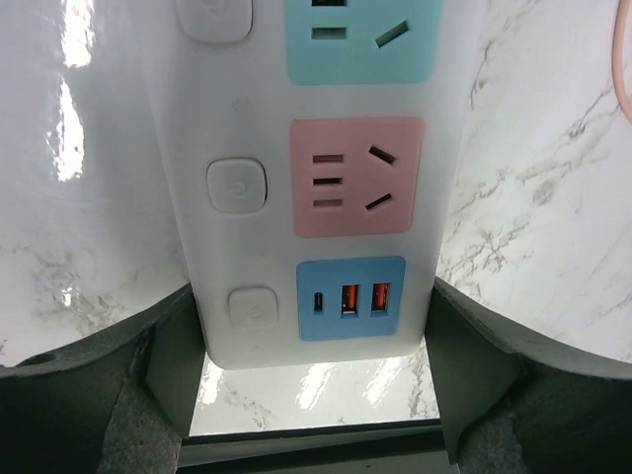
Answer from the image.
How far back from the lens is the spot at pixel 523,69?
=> 147 millimeters.
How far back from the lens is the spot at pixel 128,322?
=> 100 millimeters.
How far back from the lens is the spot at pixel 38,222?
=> 122 millimeters.
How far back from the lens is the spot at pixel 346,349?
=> 136 millimeters.
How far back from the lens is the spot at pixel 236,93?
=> 90 millimeters.
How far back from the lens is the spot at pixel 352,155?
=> 100 millimeters.
